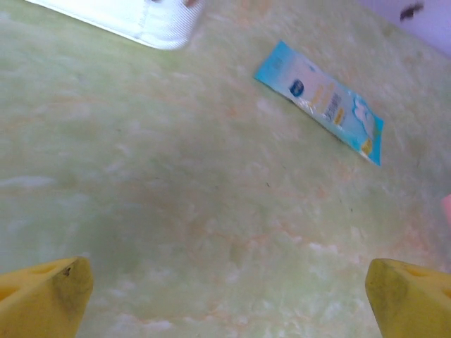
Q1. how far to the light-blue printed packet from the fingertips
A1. 260 millimetres

